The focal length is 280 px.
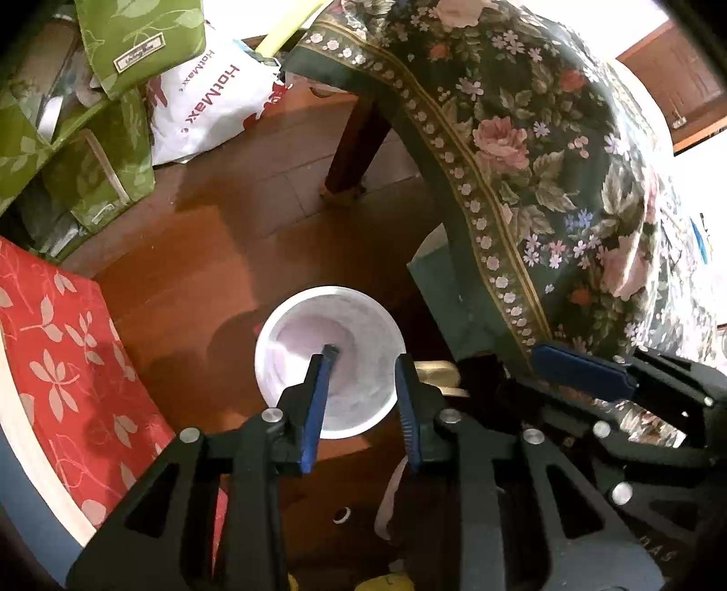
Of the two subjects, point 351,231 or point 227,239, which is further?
point 351,231

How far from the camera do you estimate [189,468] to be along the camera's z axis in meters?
0.050

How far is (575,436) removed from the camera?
6.5cm

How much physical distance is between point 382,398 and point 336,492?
29.3cm

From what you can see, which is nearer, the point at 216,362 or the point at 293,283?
the point at 216,362

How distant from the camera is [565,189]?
0.155 meters

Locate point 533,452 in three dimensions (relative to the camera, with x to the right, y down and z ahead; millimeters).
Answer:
(46, 43, 56)

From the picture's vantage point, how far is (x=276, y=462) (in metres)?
0.063

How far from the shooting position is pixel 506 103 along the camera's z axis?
0.167 m

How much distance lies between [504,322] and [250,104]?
626 mm

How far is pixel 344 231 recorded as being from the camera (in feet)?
1.854

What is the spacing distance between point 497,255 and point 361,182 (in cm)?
46.8

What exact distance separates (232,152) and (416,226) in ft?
1.501

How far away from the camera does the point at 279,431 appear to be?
0.072 m

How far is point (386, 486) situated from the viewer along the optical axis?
479mm

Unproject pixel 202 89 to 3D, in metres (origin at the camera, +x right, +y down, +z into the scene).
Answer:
(-0.309, -0.389, 0.359)

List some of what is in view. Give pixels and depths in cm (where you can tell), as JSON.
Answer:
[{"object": "white HotMax bag", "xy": [209, 96], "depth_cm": 37.8}, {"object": "white round bin", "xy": [291, 314]}, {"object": "red floral box", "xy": [55, 341]}, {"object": "dark floral cloth", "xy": [545, 159], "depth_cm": 16.1}, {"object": "wooden leg", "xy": [355, 146], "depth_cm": 41.3}]

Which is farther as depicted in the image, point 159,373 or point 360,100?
point 159,373
